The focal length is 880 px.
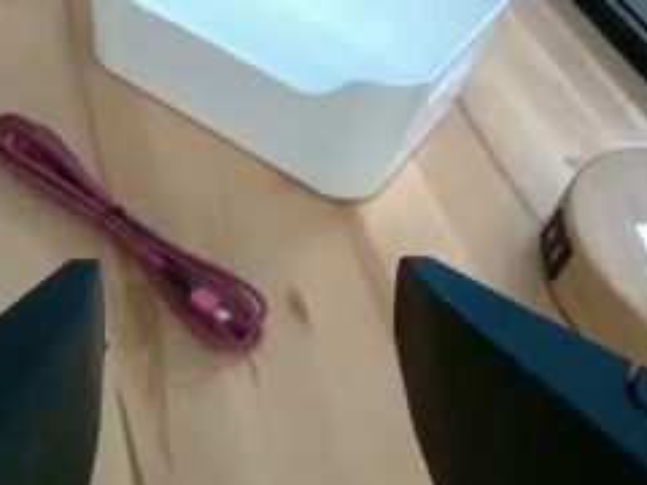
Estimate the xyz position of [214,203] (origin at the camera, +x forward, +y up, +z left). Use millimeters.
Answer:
(418, 19, 53)

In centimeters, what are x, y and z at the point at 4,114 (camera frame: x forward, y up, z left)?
(40.2, 6.1, 15.3)

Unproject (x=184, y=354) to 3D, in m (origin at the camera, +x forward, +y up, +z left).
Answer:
(0.356, -0.045, 0.057)

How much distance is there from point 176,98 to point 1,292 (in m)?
0.15

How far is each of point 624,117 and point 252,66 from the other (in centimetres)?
25.0

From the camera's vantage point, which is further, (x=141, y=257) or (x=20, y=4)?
(x=20, y=4)

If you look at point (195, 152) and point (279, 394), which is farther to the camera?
point (195, 152)

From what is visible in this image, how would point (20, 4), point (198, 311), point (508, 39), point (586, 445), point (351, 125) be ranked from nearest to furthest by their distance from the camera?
point (586, 445)
point (198, 311)
point (351, 125)
point (20, 4)
point (508, 39)

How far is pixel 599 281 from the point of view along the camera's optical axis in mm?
399

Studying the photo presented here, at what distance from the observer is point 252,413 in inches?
13.63

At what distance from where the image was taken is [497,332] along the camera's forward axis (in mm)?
92

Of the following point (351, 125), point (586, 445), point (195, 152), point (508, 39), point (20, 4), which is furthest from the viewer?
point (508, 39)

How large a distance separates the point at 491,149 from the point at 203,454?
0.25 m

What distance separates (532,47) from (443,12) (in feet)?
0.38

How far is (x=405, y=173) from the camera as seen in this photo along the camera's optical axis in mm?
465

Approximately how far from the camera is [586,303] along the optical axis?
1.334 ft

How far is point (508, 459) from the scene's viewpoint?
0.295 feet

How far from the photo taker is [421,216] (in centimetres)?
44.5

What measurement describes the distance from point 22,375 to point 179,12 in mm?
466

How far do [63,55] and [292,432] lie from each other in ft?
0.82

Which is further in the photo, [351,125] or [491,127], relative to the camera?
[491,127]

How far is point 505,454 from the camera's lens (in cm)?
9.0

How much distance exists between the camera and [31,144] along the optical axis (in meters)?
0.40
